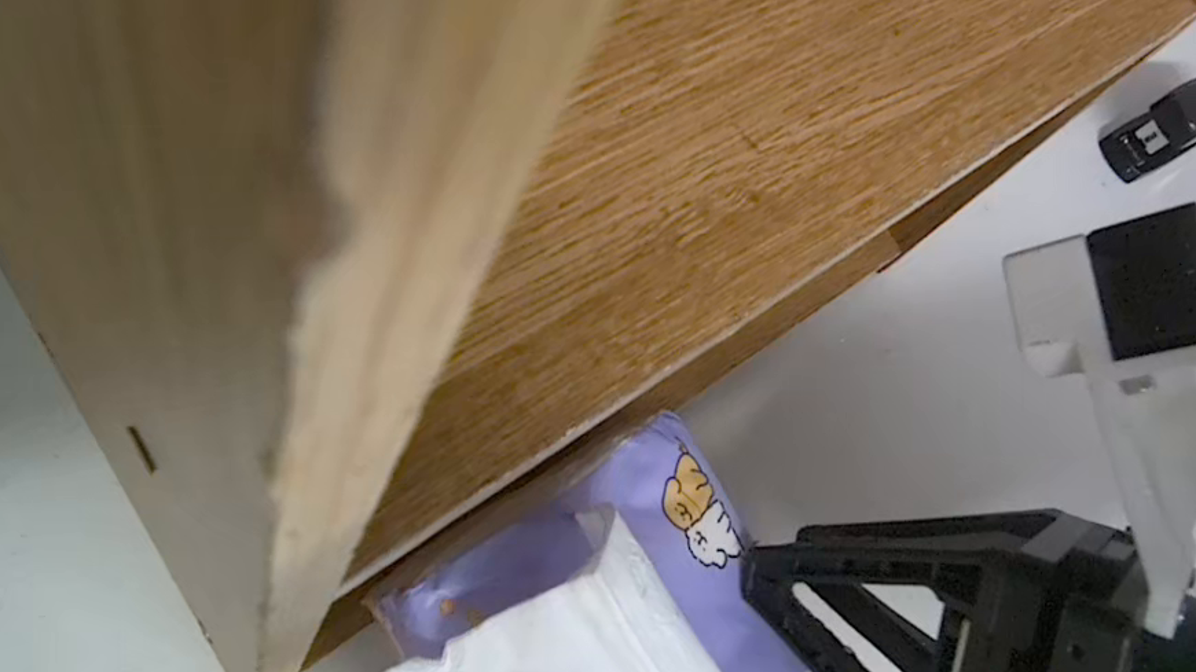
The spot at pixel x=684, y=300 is 17 cm above the table.
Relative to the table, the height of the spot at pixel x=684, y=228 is 17 cm.
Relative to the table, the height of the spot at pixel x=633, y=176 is 17 cm.
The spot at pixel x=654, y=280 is 17 cm above the table.
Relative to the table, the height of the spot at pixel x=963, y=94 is 18 cm.
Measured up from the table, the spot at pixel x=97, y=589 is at 0 cm.
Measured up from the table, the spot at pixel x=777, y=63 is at 17 cm.
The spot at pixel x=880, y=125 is 17 cm above the table.
